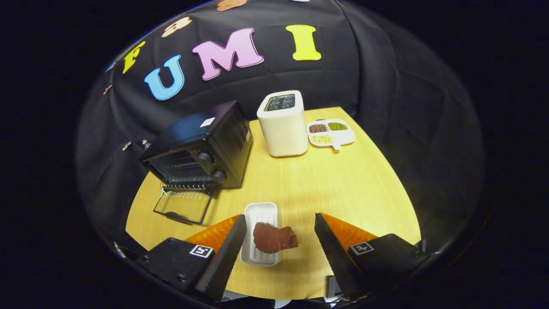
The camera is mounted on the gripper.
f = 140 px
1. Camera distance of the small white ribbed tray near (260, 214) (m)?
0.274 metres
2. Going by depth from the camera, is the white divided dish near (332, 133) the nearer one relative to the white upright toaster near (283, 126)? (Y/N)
N
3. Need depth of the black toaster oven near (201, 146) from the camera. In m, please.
0.258 metres
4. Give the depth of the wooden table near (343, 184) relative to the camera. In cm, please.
31.4 centimetres
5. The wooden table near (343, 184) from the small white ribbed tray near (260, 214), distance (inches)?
8.3 inches
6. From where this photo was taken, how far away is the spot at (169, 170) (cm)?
41.7 centimetres
